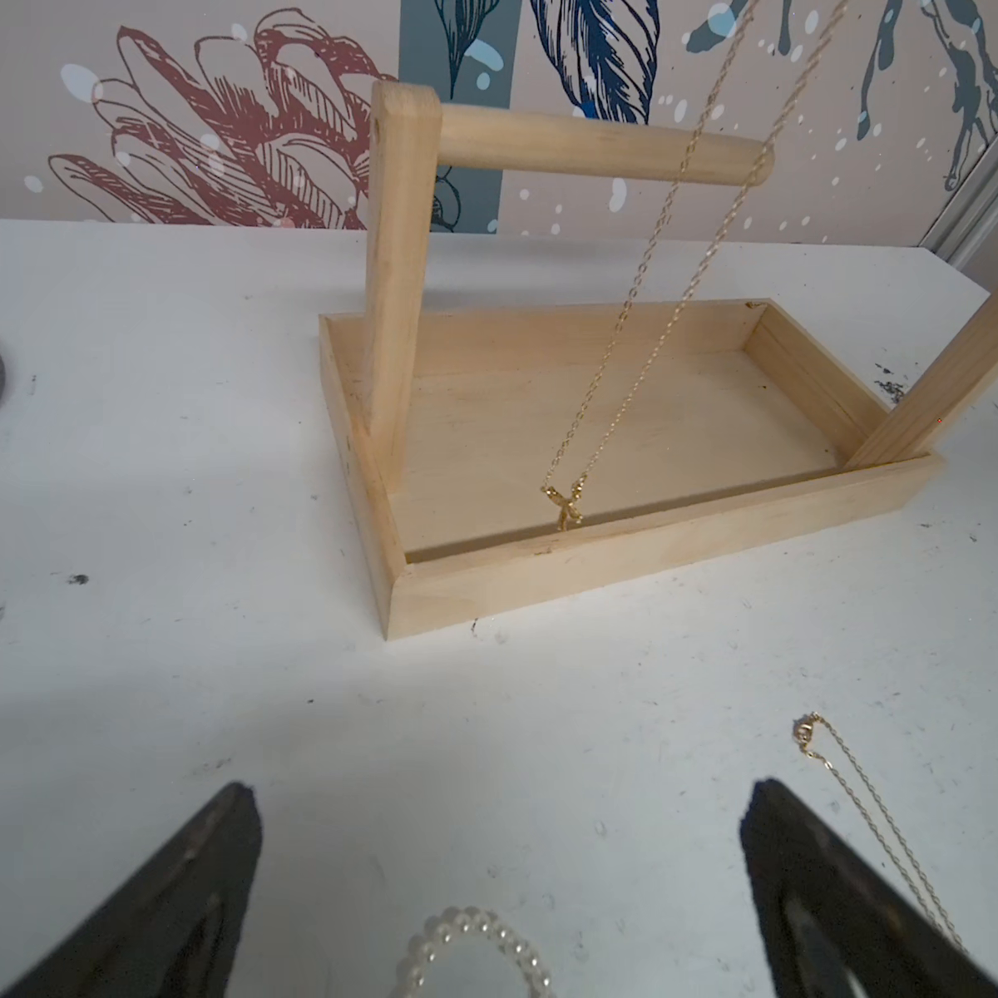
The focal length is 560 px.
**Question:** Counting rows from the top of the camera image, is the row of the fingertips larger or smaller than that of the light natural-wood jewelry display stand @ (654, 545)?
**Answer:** larger

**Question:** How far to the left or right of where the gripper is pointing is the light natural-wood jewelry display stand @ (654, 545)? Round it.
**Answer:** 7cm to the right

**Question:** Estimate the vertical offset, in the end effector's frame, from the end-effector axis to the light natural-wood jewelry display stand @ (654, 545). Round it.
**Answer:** 4cm down

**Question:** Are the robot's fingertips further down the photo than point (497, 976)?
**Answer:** no

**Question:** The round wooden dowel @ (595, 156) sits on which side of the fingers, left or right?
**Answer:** right

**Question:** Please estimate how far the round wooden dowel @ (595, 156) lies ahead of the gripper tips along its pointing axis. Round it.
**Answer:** approx. 14cm

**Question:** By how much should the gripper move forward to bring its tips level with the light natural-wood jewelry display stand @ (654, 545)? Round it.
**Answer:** approx. 14cm

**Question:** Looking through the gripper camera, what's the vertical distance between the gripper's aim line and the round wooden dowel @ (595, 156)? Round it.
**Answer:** 10cm up

